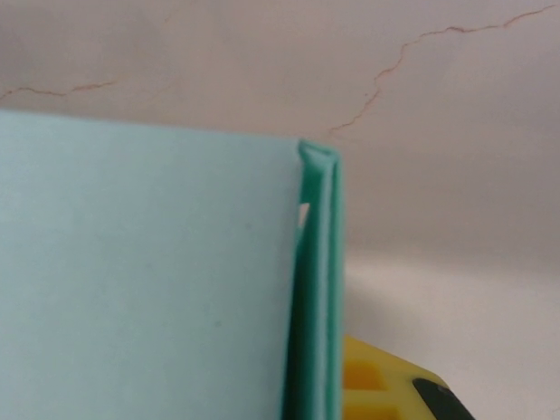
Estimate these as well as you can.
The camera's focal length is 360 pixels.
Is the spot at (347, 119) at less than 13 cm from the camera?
Nope.
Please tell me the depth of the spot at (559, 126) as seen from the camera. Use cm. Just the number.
16.7
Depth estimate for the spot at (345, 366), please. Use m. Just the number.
0.070
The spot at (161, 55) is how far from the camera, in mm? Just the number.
202
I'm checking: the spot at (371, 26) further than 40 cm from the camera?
Nope.
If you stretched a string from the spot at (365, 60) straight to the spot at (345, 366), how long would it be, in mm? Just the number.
161
